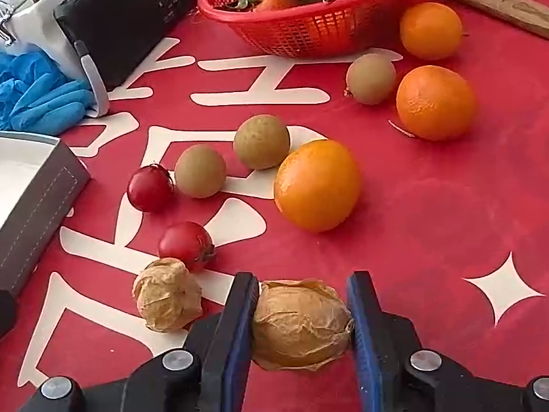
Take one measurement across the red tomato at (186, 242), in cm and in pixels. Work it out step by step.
Physical size: about 2.3 cm
Opposite edges: (164, 233), (213, 255)
Size in pixels = sqrt((213 - 164)^2 + (255 - 233)^2) = 54 px
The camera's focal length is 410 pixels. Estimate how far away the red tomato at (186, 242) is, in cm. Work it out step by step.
Depth = focal length * physical size / size in pixels = 410 * 2.3 / 54 = 17.5 cm
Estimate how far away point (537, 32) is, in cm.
20.8
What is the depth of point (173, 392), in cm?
6.8
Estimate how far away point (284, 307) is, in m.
0.101
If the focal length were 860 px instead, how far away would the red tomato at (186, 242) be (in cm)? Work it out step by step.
Depth = focal length * physical size / size in pixels = 860 * 2.3 / 54 = 36.6 cm
